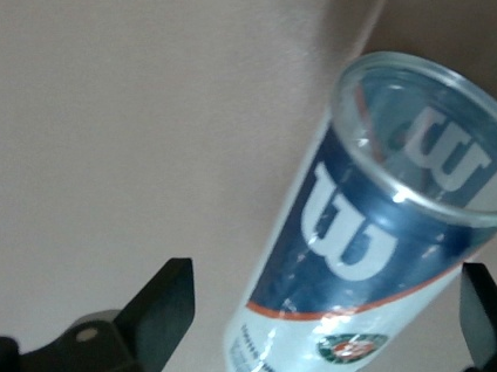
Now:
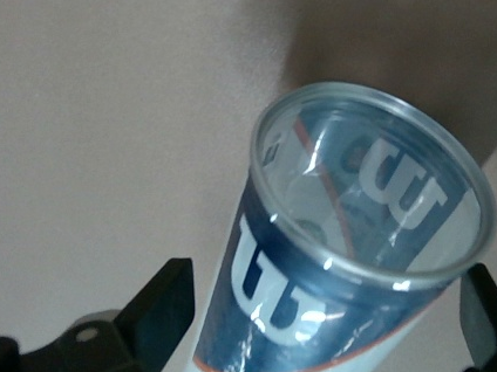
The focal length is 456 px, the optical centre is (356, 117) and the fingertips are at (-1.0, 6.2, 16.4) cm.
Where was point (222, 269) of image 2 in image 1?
[289, 218]
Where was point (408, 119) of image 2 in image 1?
[458, 89]
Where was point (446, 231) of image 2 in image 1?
[489, 189]
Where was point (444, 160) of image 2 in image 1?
[490, 127]
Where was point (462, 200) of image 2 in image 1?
out of view
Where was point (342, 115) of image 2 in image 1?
[399, 84]
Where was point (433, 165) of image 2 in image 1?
[478, 131]
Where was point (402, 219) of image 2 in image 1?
[444, 182]
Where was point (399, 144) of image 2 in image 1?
[446, 112]
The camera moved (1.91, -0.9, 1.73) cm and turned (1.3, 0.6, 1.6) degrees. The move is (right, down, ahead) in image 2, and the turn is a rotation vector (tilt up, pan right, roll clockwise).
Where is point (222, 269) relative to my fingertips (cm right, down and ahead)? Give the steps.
In image 1: (289, 218)
Lens distortion: small
With the camera's turn undone = (289, 218) rotated by (-1.3, -0.6, -1.6) degrees = (287, 231)
Shift in x = 287 − 222 = 65 px
Pixels from centre = 287 − 356 = -69 px
Depth = (focal length × move right − pixels from centre × move ahead) / shift = (456 × 1.91 − (-69) × 1.73) / 65 = (870.96 − (-119.37)) / 65 = 990.33 / 65 = 15.2 cm
Right of the camera = (x − centre x) × depth / focal length = (222 − 356) × 15.2 / 456 = -4.5 cm
Down from the camera = (y − centre y) × depth / focal length = (269 − 117) × 15.2 / 456 = 5.1 cm
Offset = (right, down, depth) − fingertips = (-4.5, 5.1, 15.2) − (-1.0, 6.2, 16.4) = (-3.5, -1.1, -1.2) cm
Between the fingers? maybe
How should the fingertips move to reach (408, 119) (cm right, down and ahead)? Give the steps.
In image 1: (458, 89)
Lens distortion: small
With the camera's turn undone = (458, 89) rotated by (-1.3, -0.6, -1.6) degrees = (452, 97)
Shift in x = 452 − 408 = 44 px
Pixels from centre = 452 − 356 = 96 px
Depth = (focal length × move right − pixels from centre × move ahead) / shift = (456 × 1.91 − 96 × 1.73) / 44 = (870.96 − 166.08) / 44 = 704.88 / 44 = 16.0 cm
Right of the camera = (x − centre x) × depth / focal length = (408 − 356) × 16.0 / 456 = 1.8 cm
Down from the camera = (y − centre y) × depth / focal length = (119 − 117) × 16.0 / 456 = 0.1 cm
Offset = (right, down, depth) − fingertips = (1.8, 0.1, 16.0) − (-1.0, 6.2, 16.4) = (2.8, -6.1, -0.4) cm
Between the fingers? no
